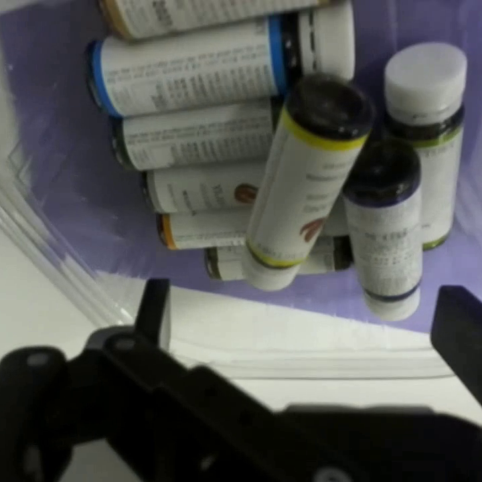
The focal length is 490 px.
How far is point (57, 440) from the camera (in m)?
0.11
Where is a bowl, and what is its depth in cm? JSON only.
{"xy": [9, 217], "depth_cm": 25.1}
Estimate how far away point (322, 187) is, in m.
0.14
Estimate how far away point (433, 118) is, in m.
0.14
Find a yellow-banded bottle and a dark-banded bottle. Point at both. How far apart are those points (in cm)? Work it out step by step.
Yellow-banded bottle: at (306, 188), depth ≈ 13.8 cm
Dark-banded bottle: at (383, 242), depth ≈ 16.1 cm
Difference across the image ≈ 3.3 cm
Depth difference = 16.1 - 13.8 = 2.3 cm
Straight-line distance = sqrt(difference across the image^2 + depth difference^2) = sqrt(3.3^2 + 2.3^2) = 4.0 cm
